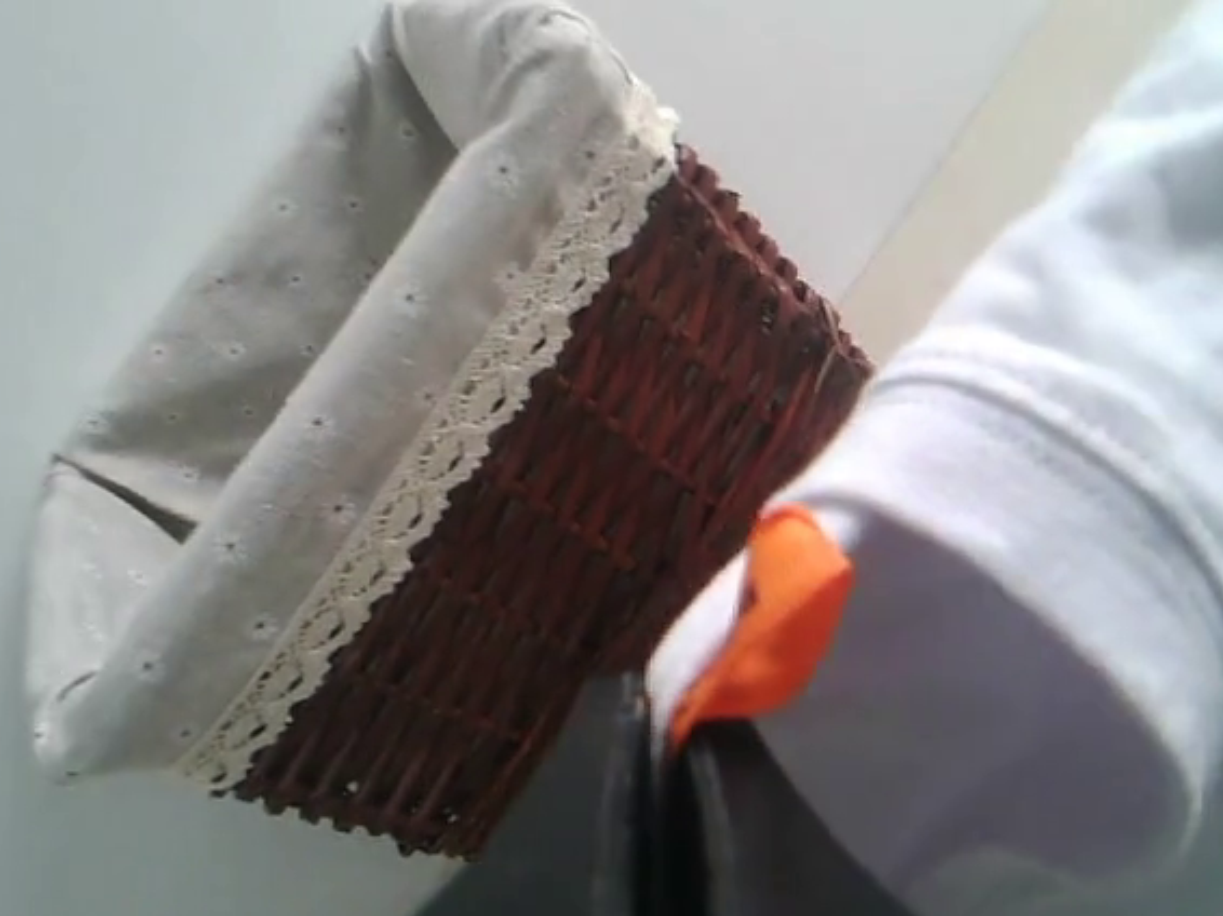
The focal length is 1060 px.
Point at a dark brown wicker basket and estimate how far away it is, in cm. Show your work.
Location: (707, 372)
Edges: (379, 833), (782, 257)
Size in pixels = sqrt((782 - 379)^2 + (833 - 257)^2) = 703 px
Real size ≈ 27.3 cm
Depth = focal length * real size / size in pixels = 1060 * 27.3 / 703 = 41.2 cm
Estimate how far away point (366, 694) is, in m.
0.38
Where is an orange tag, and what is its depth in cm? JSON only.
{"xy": [798, 625], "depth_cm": 10.0}
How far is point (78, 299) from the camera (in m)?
0.49
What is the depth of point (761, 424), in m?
0.41
